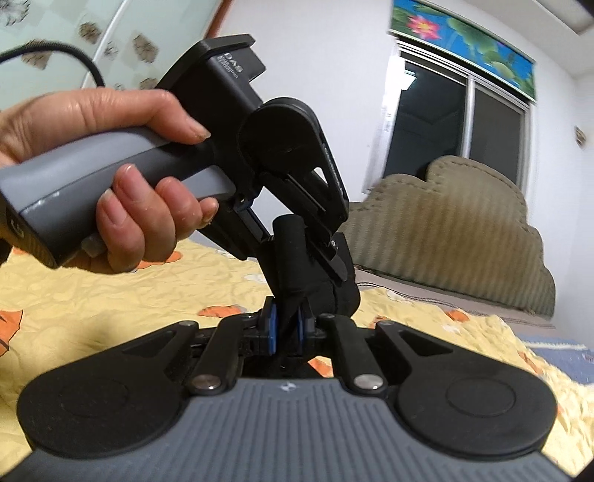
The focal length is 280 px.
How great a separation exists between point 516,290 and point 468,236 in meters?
0.52

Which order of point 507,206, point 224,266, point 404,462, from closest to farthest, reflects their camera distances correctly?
point 404,462, point 224,266, point 507,206

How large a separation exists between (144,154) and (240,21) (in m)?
1.95

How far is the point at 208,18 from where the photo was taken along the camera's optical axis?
130.7 cm

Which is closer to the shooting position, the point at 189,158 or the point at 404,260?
the point at 189,158

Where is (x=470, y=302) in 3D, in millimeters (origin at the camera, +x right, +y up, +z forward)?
(917, -330, 1205)

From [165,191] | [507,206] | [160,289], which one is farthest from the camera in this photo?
[507,206]

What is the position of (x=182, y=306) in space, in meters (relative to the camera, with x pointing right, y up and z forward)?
(-0.181, -0.108, 0.411)

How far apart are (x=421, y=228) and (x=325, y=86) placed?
98.3cm

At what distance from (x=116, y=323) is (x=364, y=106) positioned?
158.9cm

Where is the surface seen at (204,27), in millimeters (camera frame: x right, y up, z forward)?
(-578, 1358, 1313)

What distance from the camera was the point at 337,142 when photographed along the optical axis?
1.48m

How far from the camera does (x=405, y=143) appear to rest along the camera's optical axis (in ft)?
4.74

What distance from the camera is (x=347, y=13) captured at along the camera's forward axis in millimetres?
1350

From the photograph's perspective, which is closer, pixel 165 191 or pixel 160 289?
pixel 165 191

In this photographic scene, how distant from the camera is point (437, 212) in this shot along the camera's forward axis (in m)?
1.25

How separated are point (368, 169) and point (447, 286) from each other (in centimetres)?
77.2

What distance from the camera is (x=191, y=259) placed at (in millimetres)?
645

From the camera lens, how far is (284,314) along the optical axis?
0.12m

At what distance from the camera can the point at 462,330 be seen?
611 millimetres

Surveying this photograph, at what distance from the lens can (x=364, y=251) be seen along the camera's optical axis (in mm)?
1304

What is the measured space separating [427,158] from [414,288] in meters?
0.77

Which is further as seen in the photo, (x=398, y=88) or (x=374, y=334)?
(x=398, y=88)
